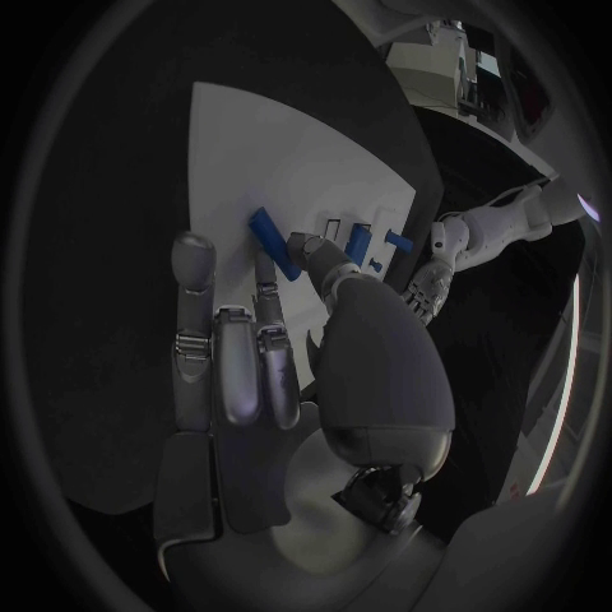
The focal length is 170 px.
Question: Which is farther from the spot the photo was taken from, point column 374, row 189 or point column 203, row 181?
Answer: point column 374, row 189

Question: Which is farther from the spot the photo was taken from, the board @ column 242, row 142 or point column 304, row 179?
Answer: point column 304, row 179

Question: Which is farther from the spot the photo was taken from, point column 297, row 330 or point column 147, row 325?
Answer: point column 297, row 330

